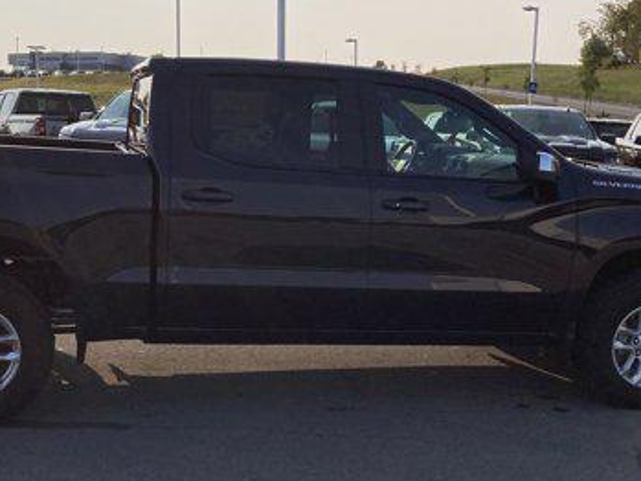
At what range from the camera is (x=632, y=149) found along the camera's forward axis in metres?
18.9

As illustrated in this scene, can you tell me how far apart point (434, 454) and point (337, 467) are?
0.56 m

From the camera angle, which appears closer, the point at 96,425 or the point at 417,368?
the point at 96,425

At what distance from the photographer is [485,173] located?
241 inches

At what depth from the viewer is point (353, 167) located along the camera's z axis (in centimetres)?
591

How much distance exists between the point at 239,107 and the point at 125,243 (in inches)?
39.2

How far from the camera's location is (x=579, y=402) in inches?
256

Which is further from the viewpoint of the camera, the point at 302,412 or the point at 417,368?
the point at 417,368

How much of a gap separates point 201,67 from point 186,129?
15.6 inches

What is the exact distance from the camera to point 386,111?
6022mm

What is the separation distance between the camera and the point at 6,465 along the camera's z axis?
4989 mm

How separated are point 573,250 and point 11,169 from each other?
3216 millimetres

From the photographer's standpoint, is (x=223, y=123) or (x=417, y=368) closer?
(x=223, y=123)

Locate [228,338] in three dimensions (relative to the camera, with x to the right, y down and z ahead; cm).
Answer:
(-52, 55, 587)

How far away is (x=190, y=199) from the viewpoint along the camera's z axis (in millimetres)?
5656

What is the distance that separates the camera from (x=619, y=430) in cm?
595

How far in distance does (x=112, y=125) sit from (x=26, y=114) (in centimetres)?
675

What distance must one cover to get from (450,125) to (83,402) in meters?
2.69

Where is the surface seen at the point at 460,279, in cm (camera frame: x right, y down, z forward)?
(80, 23, 606)

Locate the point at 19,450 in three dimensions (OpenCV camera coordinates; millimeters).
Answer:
(-1524, 1063, 5209)

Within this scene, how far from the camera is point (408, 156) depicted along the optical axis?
602cm
